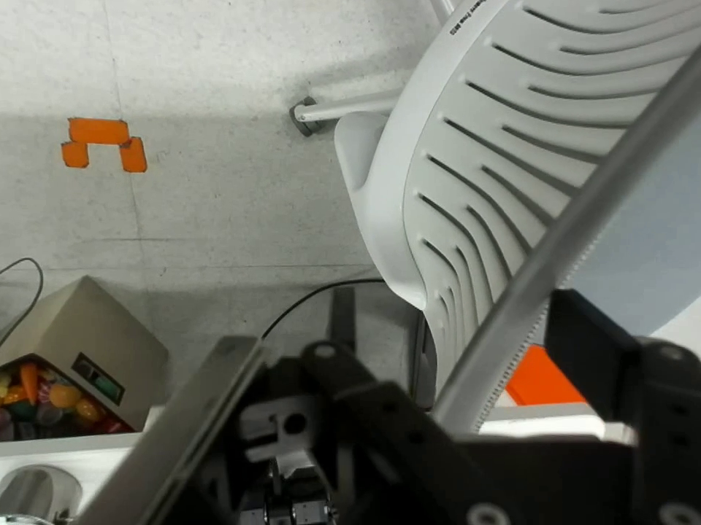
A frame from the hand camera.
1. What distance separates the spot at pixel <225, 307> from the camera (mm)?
approx. 1260 millimetres
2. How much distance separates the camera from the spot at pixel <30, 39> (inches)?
approx. 38.1 inches
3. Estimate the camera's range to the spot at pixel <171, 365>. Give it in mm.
approx. 1320 millimetres
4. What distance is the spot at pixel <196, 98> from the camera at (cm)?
approx. 104.2 centimetres
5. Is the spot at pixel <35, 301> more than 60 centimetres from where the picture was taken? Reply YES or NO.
YES
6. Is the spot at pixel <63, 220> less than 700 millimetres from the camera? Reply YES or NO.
NO
